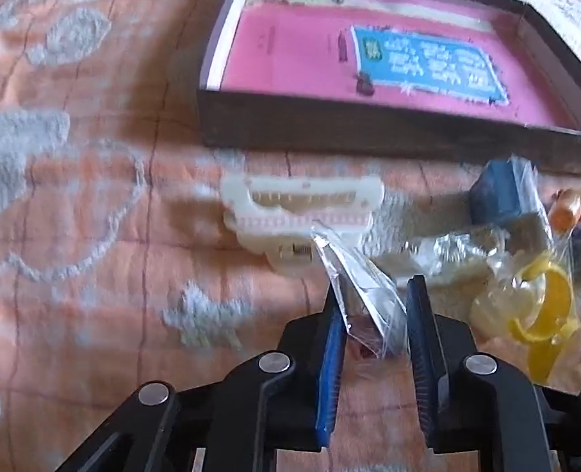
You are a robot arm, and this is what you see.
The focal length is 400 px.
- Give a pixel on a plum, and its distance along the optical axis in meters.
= not in view
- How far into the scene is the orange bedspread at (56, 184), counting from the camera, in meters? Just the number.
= 0.191
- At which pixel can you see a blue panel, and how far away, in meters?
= (428, 62), 0.272 m
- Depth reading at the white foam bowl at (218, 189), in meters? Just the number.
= not in this picture
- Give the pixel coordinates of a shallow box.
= (415, 145)
